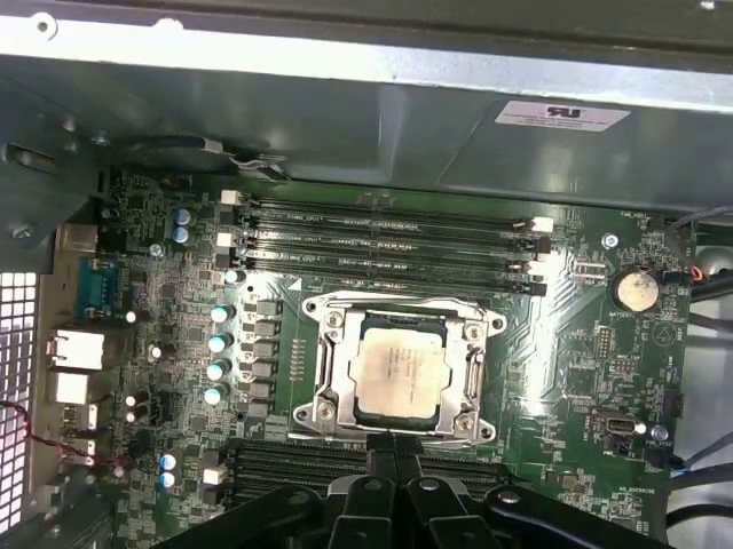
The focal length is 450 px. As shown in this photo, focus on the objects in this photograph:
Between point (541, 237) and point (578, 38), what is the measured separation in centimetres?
14.4

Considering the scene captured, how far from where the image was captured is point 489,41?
3.18 inches

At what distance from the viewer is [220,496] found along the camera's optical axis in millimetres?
224

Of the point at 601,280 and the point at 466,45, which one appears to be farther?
the point at 601,280

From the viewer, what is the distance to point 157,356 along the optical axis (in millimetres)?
225

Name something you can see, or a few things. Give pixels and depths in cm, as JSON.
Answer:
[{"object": "cpu", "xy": [397, 367], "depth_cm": 22.6}, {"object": "green motherboard", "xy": [574, 353], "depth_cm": 23.2}]

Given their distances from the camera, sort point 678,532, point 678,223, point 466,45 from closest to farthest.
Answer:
point 466,45
point 678,223
point 678,532

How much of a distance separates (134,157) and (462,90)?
0.178 m

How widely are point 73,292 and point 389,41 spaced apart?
210 millimetres

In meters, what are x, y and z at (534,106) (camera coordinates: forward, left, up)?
(0.114, -0.042, 0.044)

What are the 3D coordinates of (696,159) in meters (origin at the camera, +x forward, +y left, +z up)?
(0.141, -0.104, 0.038)

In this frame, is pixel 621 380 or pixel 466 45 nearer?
pixel 466 45

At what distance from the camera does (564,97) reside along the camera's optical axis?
8.2 cm

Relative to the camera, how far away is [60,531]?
21.5 cm

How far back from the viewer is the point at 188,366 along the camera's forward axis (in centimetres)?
23.7

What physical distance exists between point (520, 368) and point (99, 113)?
21.5cm

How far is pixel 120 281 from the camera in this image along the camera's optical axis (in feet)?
0.777

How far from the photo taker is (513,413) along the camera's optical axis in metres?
0.233
